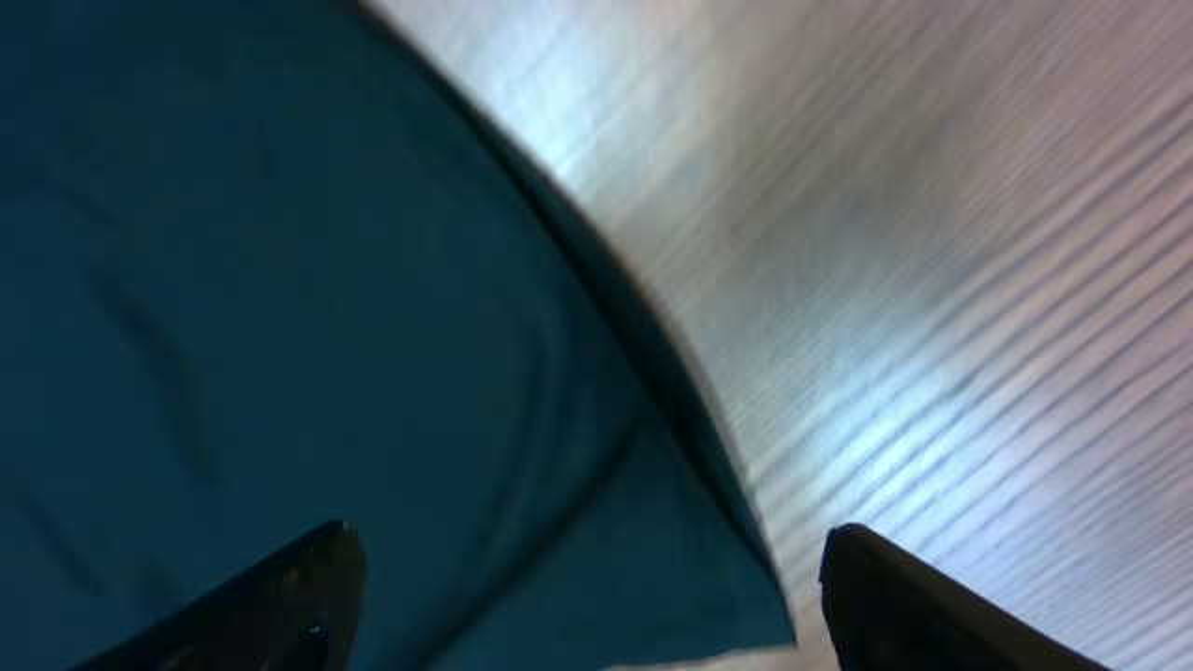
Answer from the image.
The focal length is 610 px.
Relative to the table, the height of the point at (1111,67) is 0 millimeters.
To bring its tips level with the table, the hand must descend 128 millimeters.
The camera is 206 millimeters above the table.
